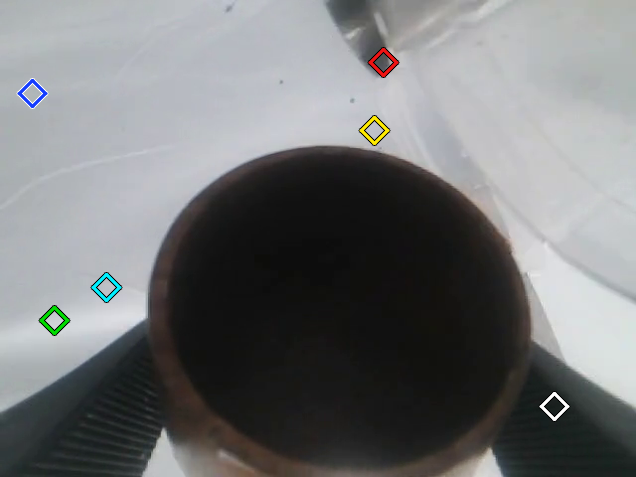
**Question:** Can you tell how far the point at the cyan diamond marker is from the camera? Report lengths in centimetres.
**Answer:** 59.9 centimetres

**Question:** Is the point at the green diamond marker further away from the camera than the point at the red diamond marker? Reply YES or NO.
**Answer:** YES

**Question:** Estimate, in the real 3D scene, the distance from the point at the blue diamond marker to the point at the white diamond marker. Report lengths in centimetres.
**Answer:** 58.8 centimetres

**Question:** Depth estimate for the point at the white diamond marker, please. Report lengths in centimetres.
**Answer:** 8.7 centimetres

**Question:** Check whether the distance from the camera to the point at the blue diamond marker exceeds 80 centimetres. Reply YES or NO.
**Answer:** NO

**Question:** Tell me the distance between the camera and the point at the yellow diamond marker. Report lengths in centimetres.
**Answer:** 60.2 centimetres

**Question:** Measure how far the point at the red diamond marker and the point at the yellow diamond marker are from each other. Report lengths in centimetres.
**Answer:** 33.7 centimetres

